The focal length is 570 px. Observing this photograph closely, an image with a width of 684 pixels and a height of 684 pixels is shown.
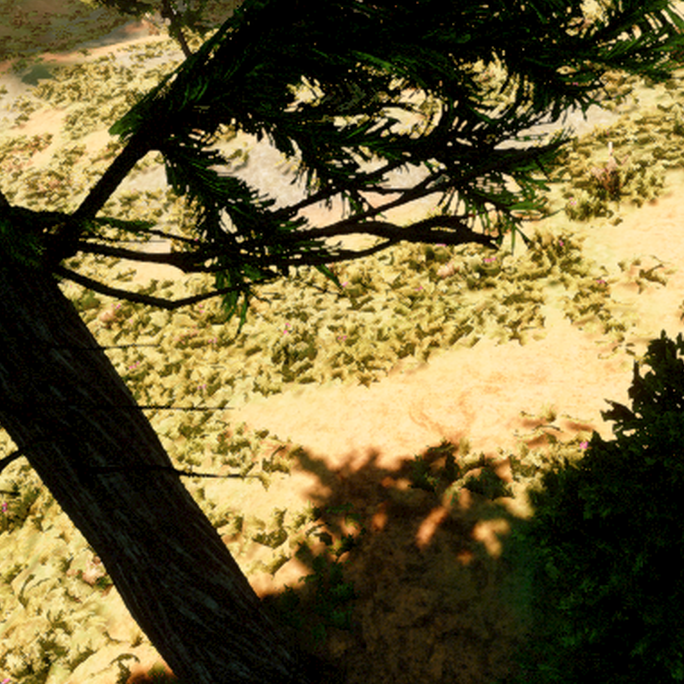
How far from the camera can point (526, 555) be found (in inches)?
216

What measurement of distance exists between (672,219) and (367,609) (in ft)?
23.6

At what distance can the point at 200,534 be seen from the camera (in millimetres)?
3434

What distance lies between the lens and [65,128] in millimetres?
15700

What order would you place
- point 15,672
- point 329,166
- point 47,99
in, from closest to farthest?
point 329,166 → point 15,672 → point 47,99

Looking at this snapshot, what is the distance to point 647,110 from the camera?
33.2 ft

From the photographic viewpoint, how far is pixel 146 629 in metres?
3.55

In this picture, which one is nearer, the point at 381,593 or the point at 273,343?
the point at 381,593

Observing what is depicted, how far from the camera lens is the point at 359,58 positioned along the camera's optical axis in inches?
78.5

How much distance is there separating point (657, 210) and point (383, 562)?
693cm

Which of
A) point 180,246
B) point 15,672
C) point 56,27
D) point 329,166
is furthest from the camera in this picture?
point 56,27

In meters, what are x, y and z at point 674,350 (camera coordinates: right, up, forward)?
(1.46, -0.04, 2.42)

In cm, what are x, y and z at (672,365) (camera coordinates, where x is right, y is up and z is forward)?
(138, -9, 230)

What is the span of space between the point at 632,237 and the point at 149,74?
14462 mm

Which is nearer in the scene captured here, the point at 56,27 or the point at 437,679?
the point at 437,679

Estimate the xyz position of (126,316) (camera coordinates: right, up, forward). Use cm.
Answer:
(-377, 49, 1049)

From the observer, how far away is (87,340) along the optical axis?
8.52 ft

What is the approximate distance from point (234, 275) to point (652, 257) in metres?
7.57

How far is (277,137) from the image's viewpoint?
2209mm

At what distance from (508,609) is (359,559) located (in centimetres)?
152

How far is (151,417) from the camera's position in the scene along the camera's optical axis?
27.4 ft

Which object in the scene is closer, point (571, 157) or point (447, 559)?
point (447, 559)

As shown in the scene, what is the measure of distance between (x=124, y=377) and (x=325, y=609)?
4.94 m
